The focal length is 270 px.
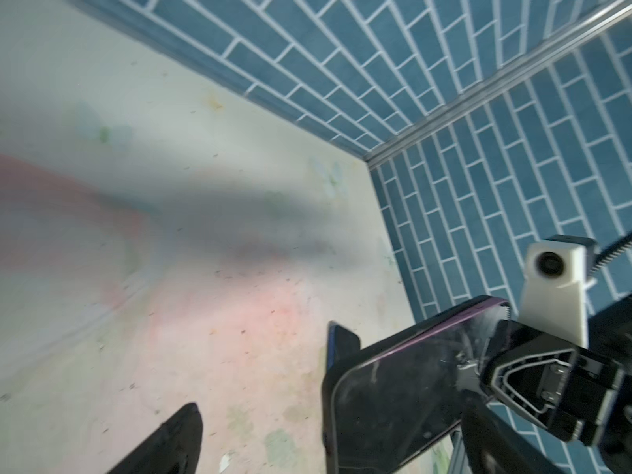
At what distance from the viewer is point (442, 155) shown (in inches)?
26.78

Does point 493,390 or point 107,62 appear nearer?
point 493,390

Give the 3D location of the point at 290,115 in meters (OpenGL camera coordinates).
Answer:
(-0.049, 0.216, -0.534)

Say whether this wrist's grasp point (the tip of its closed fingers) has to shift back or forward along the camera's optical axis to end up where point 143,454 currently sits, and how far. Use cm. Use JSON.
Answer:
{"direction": "back", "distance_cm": 2.2}

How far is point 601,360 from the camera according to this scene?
16.6 centimetres

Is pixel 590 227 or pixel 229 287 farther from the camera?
pixel 590 227

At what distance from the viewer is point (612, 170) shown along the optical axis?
487 mm

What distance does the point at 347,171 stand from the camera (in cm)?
61.7

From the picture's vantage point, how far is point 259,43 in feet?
1.27

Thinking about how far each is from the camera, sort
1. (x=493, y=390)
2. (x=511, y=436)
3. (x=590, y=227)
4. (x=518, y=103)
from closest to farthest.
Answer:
(x=511, y=436)
(x=493, y=390)
(x=590, y=227)
(x=518, y=103)

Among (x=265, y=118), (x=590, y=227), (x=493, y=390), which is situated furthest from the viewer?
(x=590, y=227)

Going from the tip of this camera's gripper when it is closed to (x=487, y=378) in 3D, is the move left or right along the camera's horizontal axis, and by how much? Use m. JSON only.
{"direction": "right", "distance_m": 0.111}

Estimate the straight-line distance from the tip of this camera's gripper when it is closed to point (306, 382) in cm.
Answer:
25.8

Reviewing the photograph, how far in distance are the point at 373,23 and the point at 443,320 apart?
42.0cm

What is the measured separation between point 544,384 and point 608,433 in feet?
0.18

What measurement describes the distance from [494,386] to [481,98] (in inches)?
25.80

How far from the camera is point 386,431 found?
4.99 inches

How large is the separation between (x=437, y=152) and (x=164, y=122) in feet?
2.04

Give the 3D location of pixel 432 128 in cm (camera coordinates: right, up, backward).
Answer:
(29.9, 25.5, -68.2)

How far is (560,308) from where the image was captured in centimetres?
18.6

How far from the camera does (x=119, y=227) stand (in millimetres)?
231

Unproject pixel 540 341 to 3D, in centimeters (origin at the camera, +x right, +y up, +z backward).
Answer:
(16.3, -7.0, -17.8)

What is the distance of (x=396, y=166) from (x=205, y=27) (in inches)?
21.53

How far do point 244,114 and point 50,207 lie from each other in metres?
0.26

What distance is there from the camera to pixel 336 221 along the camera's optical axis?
1.660 feet

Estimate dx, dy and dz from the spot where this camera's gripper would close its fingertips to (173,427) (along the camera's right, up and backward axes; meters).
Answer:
(-0.046, 0.006, 0.013)
